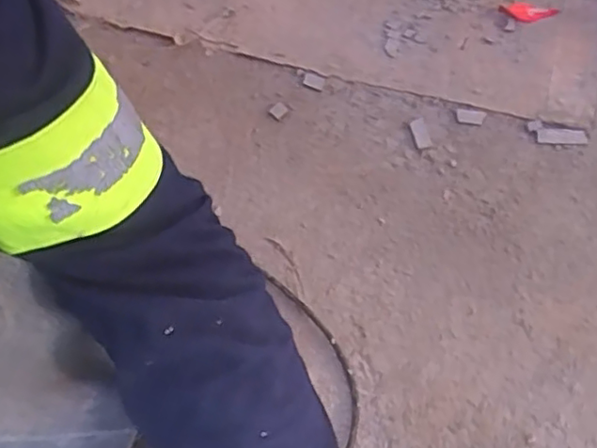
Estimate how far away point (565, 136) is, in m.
0.688
